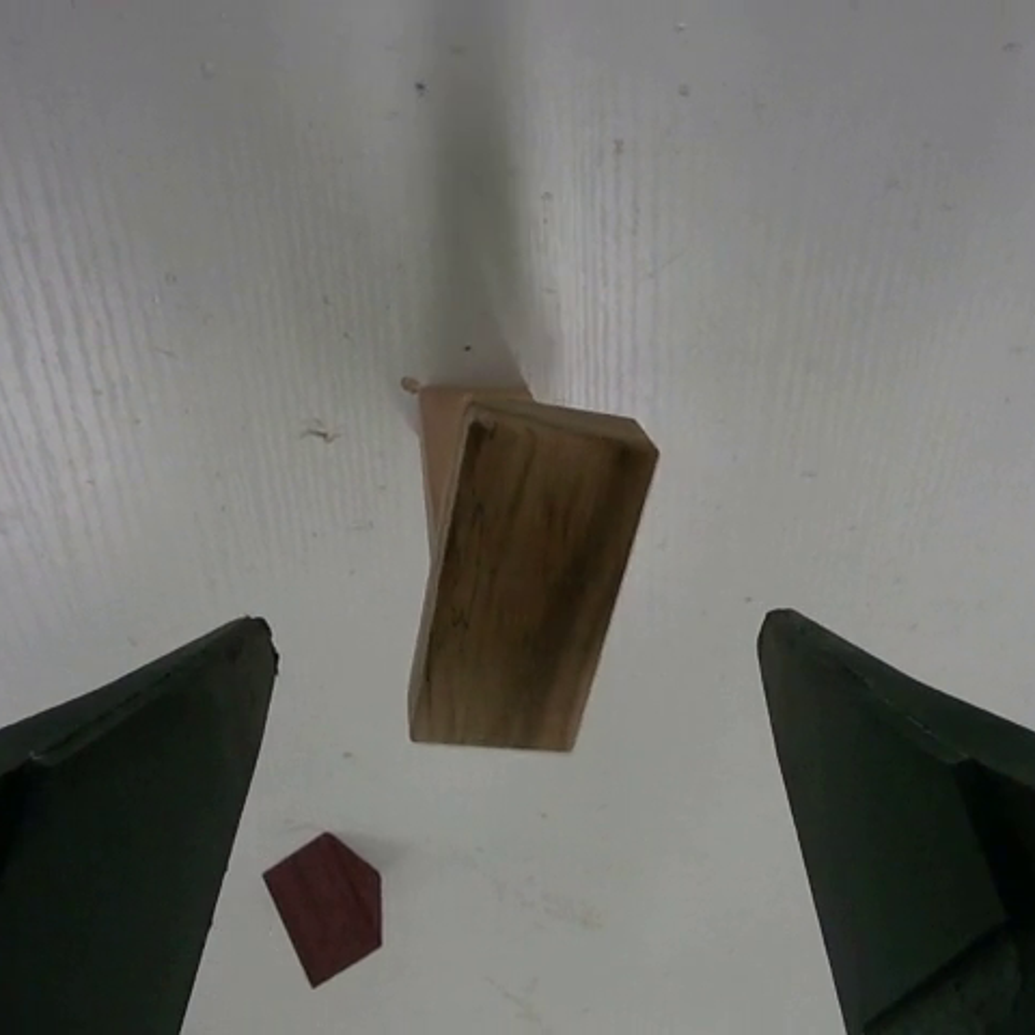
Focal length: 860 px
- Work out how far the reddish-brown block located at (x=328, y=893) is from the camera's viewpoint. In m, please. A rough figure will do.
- Somewhere near 0.28m.
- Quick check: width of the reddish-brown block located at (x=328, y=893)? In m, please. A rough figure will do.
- roughly 0.03m
